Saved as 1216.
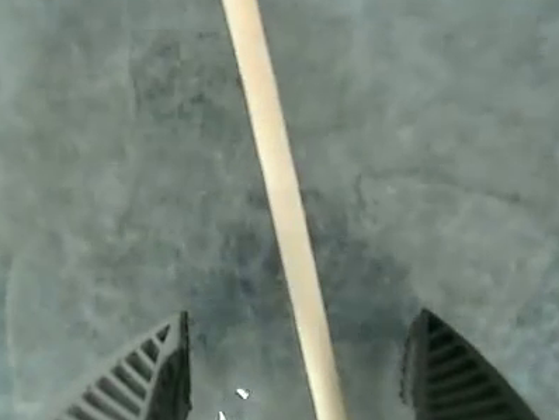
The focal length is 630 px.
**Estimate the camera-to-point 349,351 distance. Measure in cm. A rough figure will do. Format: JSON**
{"answer_cm": 13}

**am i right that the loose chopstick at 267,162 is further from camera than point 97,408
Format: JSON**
{"answer": true}

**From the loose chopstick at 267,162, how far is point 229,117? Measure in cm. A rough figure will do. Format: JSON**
{"answer_cm": 1}

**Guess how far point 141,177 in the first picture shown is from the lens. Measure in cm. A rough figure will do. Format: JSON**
{"answer_cm": 12}

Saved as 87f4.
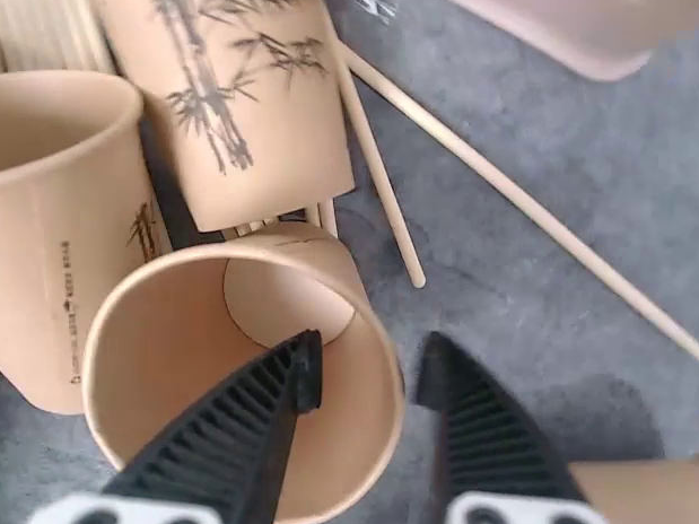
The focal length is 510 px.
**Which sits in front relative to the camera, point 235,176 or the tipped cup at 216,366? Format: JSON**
{"answer": "point 235,176"}

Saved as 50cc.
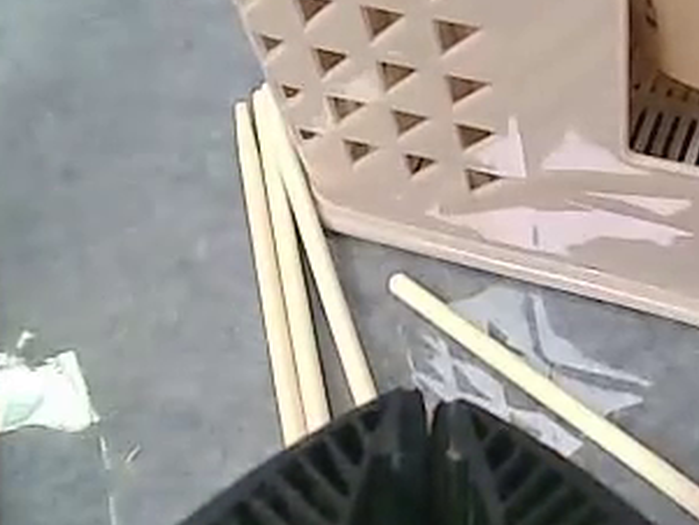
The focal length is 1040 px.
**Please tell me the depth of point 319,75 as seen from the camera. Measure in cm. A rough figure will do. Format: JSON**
{"answer_cm": 23}

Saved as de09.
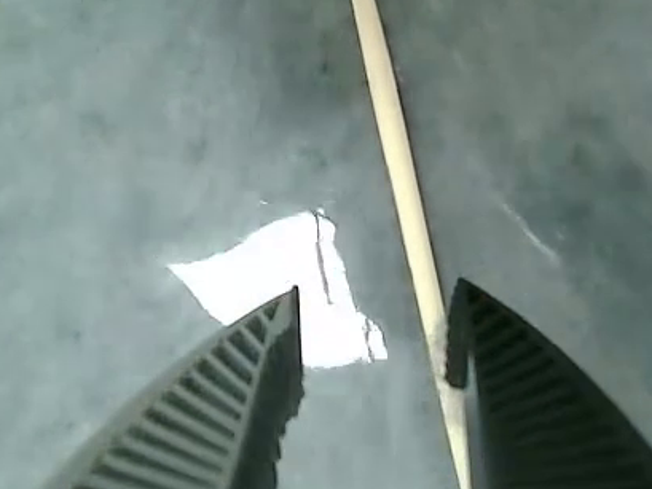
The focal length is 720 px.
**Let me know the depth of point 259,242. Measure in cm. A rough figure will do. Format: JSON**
{"answer_cm": 17}

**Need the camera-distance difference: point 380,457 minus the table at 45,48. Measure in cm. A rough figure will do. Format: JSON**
{"answer_cm": 4}

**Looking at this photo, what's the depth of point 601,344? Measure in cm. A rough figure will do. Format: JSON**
{"answer_cm": 18}

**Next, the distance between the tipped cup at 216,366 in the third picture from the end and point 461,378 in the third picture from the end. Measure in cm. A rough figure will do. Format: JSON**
{"answer_cm": 10}

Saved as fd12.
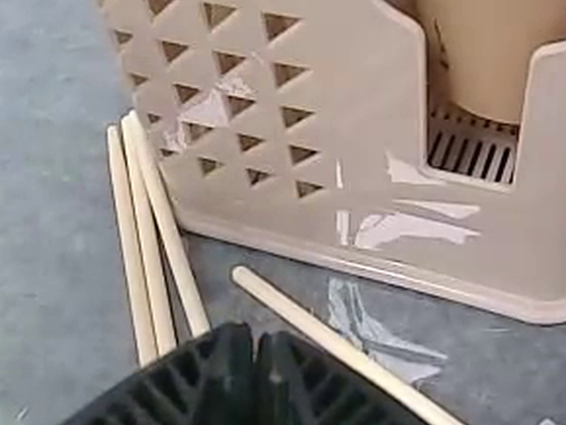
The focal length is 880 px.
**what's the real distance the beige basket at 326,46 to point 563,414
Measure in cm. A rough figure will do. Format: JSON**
{"answer_cm": 12}

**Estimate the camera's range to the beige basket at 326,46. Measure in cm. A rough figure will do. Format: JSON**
{"answer_cm": 20}

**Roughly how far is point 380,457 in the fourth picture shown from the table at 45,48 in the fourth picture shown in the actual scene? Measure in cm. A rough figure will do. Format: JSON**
{"answer_cm": 13}

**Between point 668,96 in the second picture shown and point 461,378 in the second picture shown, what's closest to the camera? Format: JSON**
{"answer": "point 461,378 in the second picture shown"}

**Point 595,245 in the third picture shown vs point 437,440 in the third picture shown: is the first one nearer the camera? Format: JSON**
{"answer": false}

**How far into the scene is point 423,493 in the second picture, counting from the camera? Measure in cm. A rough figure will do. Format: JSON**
{"answer_cm": 21}

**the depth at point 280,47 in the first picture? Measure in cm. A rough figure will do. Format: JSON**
{"answer_cm": 12}

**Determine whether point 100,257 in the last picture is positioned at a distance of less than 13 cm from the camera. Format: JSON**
{"answer": false}

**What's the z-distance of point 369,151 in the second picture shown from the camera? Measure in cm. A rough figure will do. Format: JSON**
{"answer_cm": 20}

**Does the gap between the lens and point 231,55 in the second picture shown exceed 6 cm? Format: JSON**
{"answer": true}

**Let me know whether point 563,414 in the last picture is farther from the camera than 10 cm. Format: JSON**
{"answer": true}

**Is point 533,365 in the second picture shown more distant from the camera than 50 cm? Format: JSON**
{"answer": false}

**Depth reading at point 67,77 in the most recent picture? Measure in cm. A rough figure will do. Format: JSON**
{"answer_cm": 34}

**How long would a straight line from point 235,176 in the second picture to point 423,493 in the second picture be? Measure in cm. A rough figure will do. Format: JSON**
{"answer_cm": 15}

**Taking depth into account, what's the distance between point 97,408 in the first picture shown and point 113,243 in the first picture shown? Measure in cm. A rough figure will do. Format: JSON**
{"answer_cm": 3}

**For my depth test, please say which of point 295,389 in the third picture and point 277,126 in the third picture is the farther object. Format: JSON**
{"answer": "point 277,126 in the third picture"}

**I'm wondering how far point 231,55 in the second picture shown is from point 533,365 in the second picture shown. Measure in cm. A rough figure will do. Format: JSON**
{"answer_cm": 16}

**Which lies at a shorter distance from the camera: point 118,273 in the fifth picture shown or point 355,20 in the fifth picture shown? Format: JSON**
{"answer": "point 355,20 in the fifth picture shown"}

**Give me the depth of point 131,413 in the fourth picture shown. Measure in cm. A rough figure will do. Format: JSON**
{"answer_cm": 10}

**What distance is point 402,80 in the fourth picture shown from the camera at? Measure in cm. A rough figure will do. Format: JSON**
{"answer_cm": 15}

